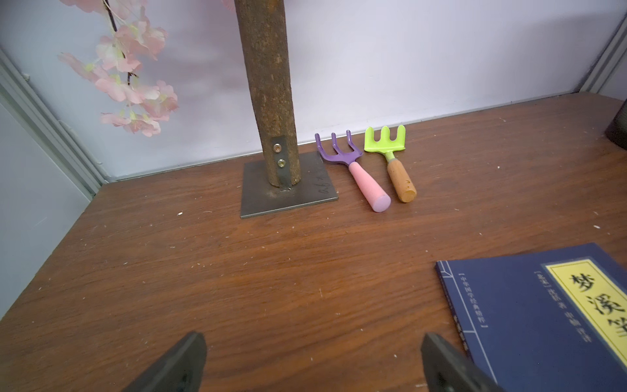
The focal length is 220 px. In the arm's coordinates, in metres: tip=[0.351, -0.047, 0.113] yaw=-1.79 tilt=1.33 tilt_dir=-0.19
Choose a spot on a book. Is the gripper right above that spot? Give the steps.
Book: at (525, 332)
Where the gripper would land: below the picture
Offset right in the picture ≈ 0.166 m
Offset up in the picture ≈ 0.035 m
Picture right, in the arm's axes = (cos(yaw), sin(yaw)) = (cos(-1.79), sin(-1.79)) = (-0.217, -0.976)
Picture up, in the arm's axes = (-sin(yaw), cos(yaw)) = (0.976, -0.217)
Move = offset right · picture right + offset up · picture up = 0.166 · (-0.217, -0.976) + 0.035 · (0.976, -0.217) = (-0.002, -0.170) m
New position = tip + move = (0.351, -0.047) + (-0.002, -0.170) = (0.349, -0.217) m
Length of the move = √((-0.002)² + (-0.170)²) = 0.170 m
Lined up (within 0.02 m)? 0.170 ≥ 0.02, so no
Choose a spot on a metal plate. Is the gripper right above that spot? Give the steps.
Metal plate: at (305, 200)
Where the gripper would land: below the picture
Offset right in the picture ≈ -0.021 m
Offset up in the picture ≈ 0.207 m
Picture right, in the arm's axes = (cos(yaw), sin(yaw)) = (cos(-1.79), sin(-1.79)) = (-0.217, -0.976)
Picture up, in the arm's axes = (-sin(yaw), cos(yaw)) = (0.976, -0.217)
Move = offset right · picture right + offset up · picture up = -0.021 · (-0.217, -0.976) + 0.207 · (0.976, -0.217) = (0.207, -0.024) m
New position = tip + move = (0.351, -0.047) + (0.207, -0.024) = (0.558, -0.071) m
Length of the move = √(0.207² + (-0.024)²) = 0.208 m
Lined up (within 0.02 m)? 0.208 ≥ 0.02, so no
